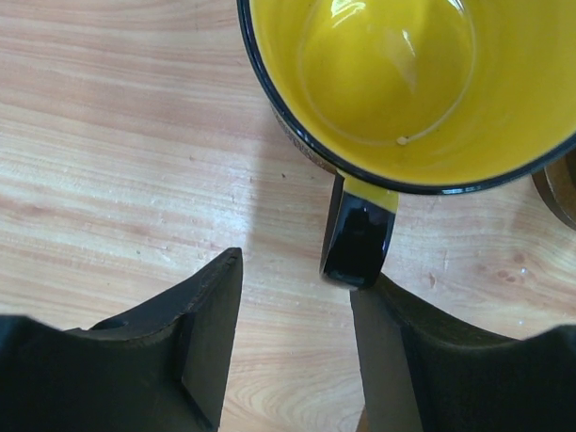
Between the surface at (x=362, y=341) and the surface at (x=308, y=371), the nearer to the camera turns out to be the surface at (x=362, y=341).
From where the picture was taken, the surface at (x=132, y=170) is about 7.2 inches away.
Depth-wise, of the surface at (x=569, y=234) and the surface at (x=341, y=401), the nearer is the surface at (x=569, y=234).
